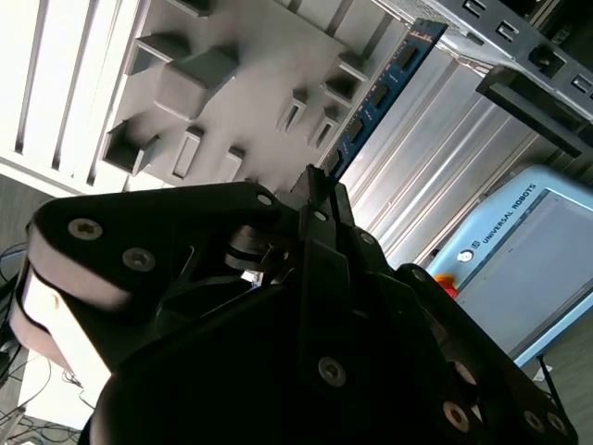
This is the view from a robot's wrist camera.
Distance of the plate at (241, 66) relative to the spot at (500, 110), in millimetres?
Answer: 263 mm
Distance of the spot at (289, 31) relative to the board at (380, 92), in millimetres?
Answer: 220 mm
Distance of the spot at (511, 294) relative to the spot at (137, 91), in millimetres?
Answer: 495 mm
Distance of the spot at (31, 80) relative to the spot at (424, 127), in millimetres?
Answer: 401 mm
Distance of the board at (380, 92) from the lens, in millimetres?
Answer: 152 mm
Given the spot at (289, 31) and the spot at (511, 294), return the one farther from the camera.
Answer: the spot at (511, 294)
